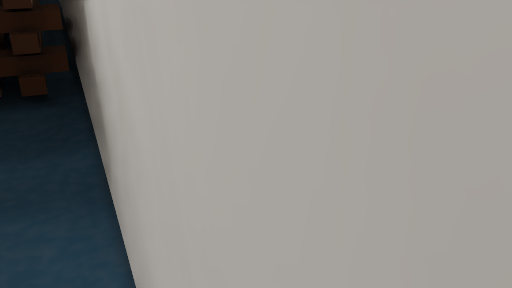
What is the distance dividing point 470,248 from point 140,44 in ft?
1.623

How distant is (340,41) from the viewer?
168 mm

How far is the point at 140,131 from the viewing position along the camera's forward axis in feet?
2.198

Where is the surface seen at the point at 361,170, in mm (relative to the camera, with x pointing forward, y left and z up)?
(168, -37, -9)

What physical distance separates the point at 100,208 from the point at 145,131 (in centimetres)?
87.6

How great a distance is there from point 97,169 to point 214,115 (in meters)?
1.388

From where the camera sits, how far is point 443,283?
5.41 inches

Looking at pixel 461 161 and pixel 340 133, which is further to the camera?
pixel 340 133

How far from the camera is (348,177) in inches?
6.96

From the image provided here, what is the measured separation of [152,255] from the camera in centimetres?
75.6

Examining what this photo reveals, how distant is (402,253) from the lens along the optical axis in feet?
0.503

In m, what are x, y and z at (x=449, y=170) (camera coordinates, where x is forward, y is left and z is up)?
(0.129, -0.052, -0.007)

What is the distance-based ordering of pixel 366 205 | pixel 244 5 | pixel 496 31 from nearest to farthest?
pixel 496 31 < pixel 366 205 < pixel 244 5

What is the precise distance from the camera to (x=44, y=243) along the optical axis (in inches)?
50.06

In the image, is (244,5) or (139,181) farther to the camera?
(139,181)

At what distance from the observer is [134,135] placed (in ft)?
2.422

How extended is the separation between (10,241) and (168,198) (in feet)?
3.075

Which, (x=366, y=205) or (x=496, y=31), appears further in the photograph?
(x=366, y=205)

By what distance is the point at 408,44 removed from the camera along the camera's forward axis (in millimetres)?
136

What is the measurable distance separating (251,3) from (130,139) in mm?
598

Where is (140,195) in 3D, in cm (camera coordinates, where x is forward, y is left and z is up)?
(78.3, 18.7, -8.4)

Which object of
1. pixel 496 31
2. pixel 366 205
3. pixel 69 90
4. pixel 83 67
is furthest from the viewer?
pixel 69 90

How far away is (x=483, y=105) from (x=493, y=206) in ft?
0.081
